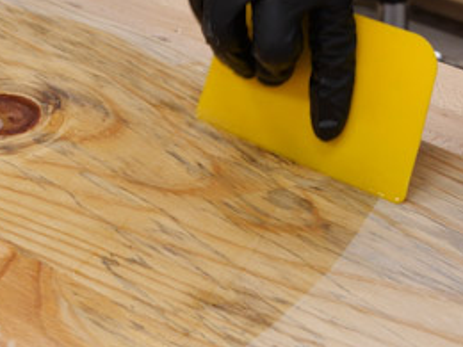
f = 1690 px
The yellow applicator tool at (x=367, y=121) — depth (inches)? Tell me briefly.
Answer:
From the viewpoint of this photo, the yellow applicator tool at (x=367, y=121) is 29.8 inches away.
